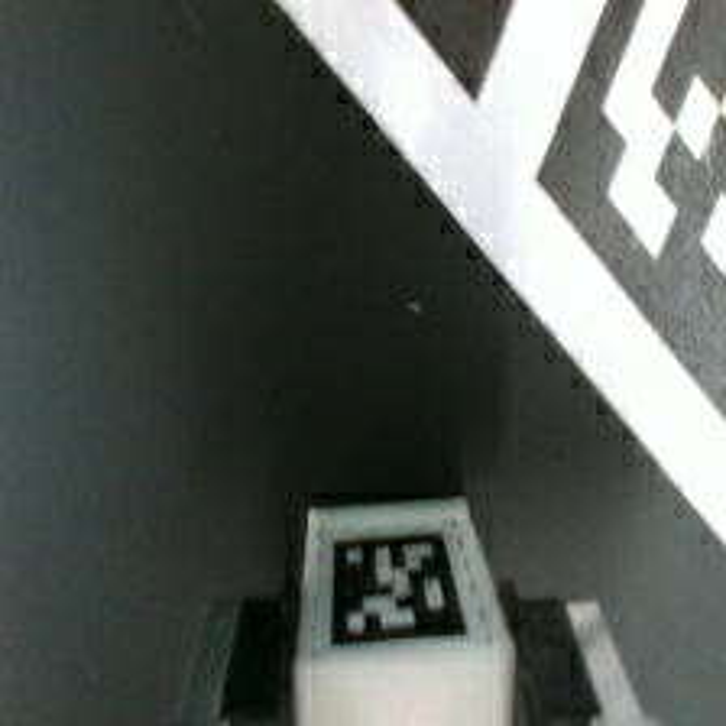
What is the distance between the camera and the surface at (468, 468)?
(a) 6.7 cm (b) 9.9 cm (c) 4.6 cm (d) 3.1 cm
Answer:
b
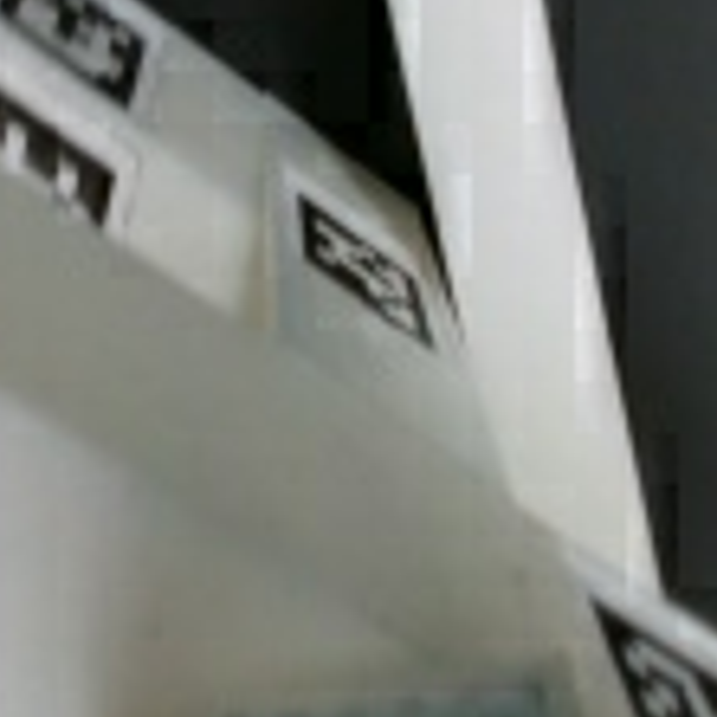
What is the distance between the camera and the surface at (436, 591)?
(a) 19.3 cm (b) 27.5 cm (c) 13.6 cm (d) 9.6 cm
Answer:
d
